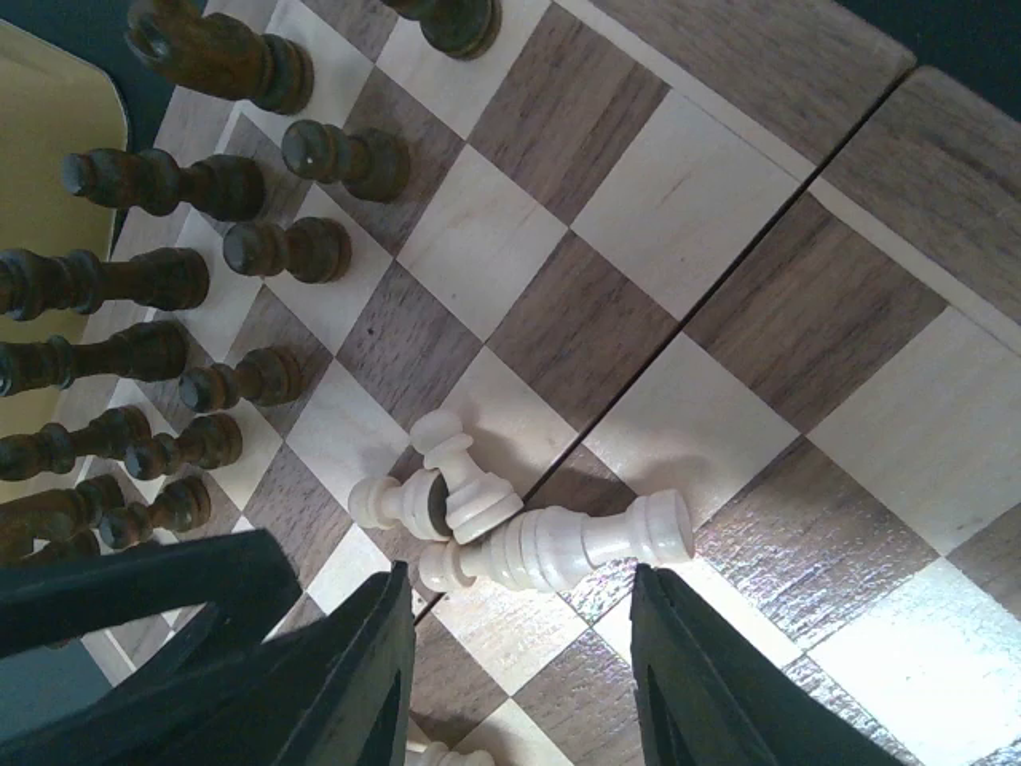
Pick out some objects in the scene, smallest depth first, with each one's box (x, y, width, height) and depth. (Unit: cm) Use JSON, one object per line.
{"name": "wooden chessboard", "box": [115, 0, 906, 766], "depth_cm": 11.8}
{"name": "white chess piece", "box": [420, 490, 274, 102], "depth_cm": 12.1}
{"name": "brown wooden chess piece", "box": [126, 0, 188, 115], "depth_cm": 12.4}
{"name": "white chess piece", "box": [410, 410, 113, 134], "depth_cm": 12.8}
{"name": "brown wooden chess piece", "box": [282, 120, 128, 83], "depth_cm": 13.0}
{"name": "brown wooden chess piece", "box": [223, 217, 128, 67], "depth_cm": 14.0}
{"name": "white chess piece", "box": [348, 469, 103, 72], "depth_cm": 14.2}
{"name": "brown wooden chess piece", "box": [61, 148, 205, 74], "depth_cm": 14.9}
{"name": "brown wooden chess piece", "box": [179, 348, 123, 65], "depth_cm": 15.5}
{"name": "brown wooden chess piece", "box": [0, 247, 209, 74], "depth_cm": 16.2}
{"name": "brown wooden chess piece", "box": [124, 413, 118, 67], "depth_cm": 16.9}
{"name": "brown wooden chess piece", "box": [0, 407, 152, 73], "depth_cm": 17.1}
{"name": "brown wooden chess piece", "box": [0, 322, 188, 74], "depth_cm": 17.1}
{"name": "brown wooden chess piece", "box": [0, 476, 124, 67], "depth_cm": 18.8}
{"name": "beige tray", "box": [0, 22, 128, 414], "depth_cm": 18.9}

